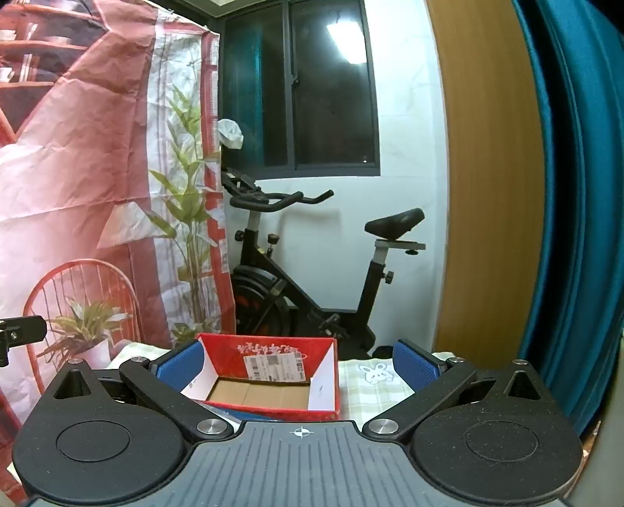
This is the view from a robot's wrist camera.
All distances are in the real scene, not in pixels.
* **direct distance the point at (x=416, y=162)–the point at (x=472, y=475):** 141 cm
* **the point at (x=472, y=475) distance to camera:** 4 cm
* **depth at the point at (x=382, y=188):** 133 cm
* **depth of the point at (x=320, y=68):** 138 cm
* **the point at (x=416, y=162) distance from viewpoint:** 122 cm
